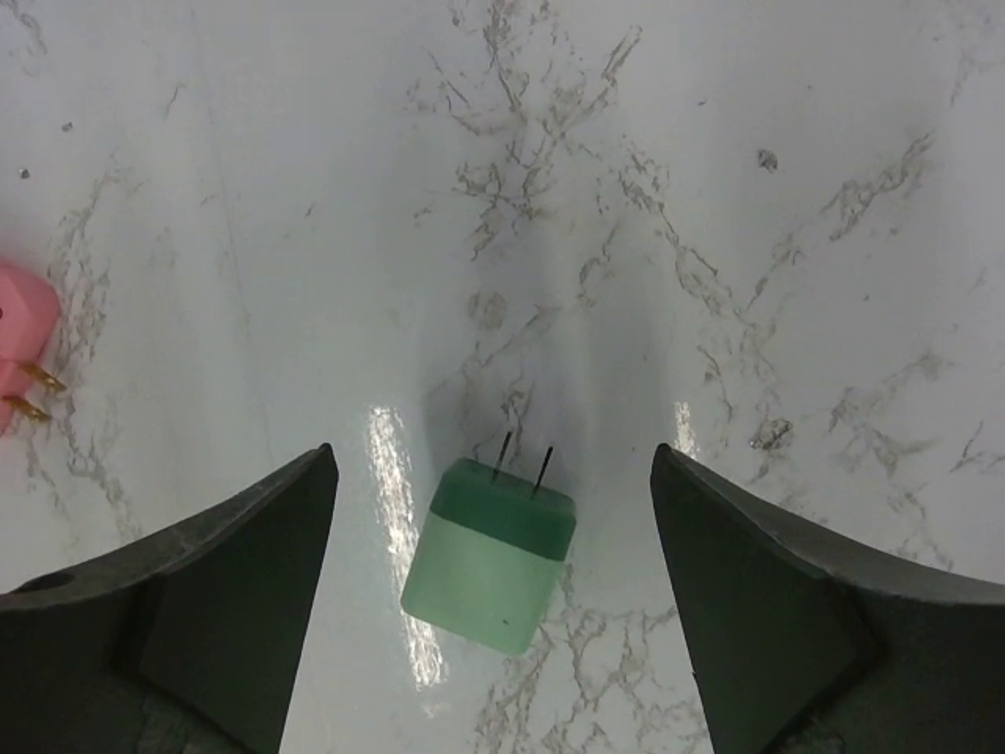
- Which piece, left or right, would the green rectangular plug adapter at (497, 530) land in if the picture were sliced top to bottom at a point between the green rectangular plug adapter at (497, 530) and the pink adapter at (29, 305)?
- Right.
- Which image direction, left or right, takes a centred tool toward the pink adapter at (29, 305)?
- Left.
